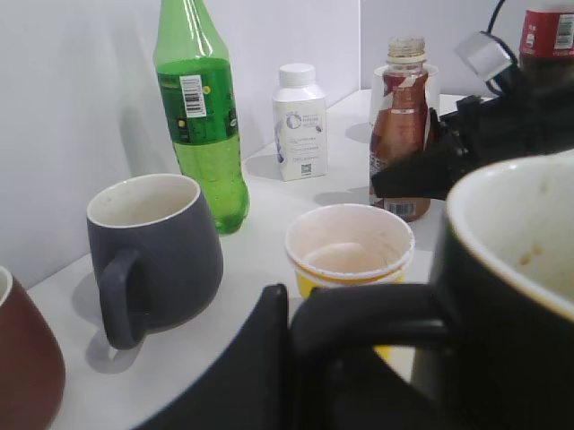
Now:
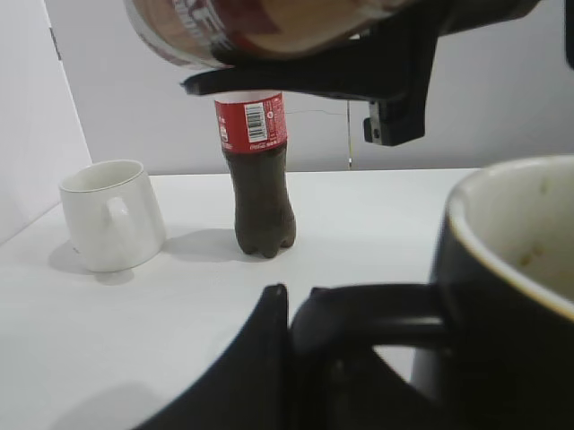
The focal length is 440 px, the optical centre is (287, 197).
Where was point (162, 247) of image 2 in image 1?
hidden
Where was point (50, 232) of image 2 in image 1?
[339, 119]
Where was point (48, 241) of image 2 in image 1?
[340, 124]
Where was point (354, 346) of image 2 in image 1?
on the gripper
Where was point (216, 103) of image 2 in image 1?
[529, 13]
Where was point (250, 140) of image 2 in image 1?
[554, 47]
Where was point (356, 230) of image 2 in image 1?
out of view
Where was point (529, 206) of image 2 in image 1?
moved
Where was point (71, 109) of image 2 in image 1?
[357, 28]
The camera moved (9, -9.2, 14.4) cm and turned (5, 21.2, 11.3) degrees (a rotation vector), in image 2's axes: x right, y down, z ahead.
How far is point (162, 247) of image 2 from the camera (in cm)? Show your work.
In image 1: hidden, so can't triangulate
Depth ≈ 47.1 cm
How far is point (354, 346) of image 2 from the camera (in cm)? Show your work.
In image 1: it moves with the camera, so can't triangulate
Depth ≈ 7.4 cm
